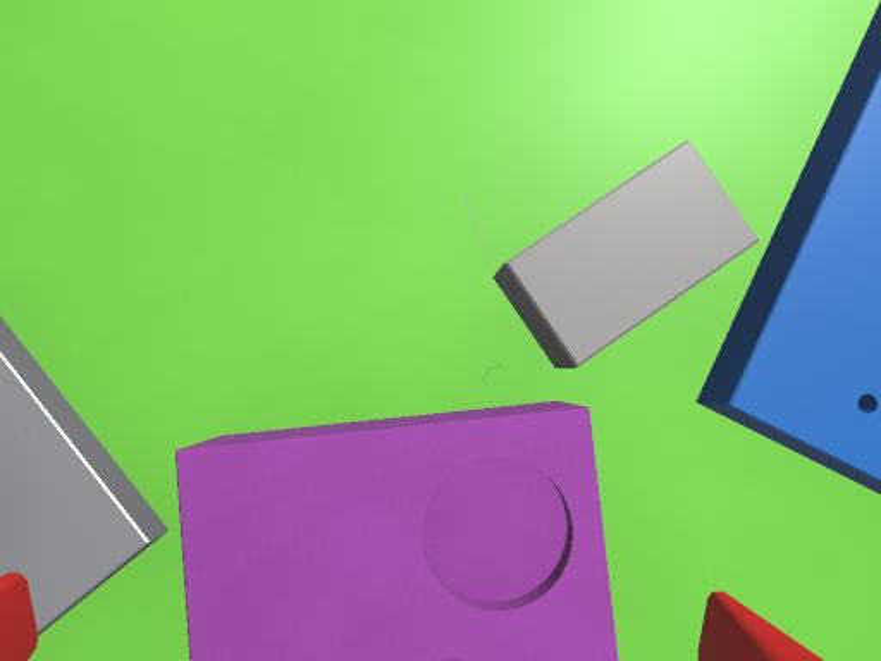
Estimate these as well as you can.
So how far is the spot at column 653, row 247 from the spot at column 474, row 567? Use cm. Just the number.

8.9

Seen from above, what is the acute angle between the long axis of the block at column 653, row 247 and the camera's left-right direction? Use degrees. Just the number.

34

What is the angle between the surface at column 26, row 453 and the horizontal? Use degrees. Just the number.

0

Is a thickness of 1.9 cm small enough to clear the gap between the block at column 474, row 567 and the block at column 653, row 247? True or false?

False.

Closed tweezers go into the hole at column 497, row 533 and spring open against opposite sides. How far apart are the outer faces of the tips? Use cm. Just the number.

3.4

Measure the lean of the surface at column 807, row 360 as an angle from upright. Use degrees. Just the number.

90

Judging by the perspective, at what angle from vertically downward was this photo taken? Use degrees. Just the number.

4

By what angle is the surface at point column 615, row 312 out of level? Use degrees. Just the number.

0

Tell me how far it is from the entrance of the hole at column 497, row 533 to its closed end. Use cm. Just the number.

0.6

